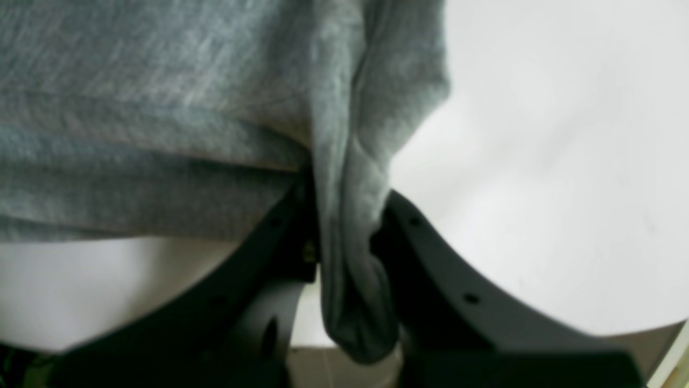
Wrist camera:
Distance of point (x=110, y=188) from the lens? 9.6 centimeters
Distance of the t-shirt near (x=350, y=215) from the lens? 9.3 centimeters
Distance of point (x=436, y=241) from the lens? 7.5 centimeters
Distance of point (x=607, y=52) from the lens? 12.0 centimeters
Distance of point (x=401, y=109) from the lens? 9.9 centimeters
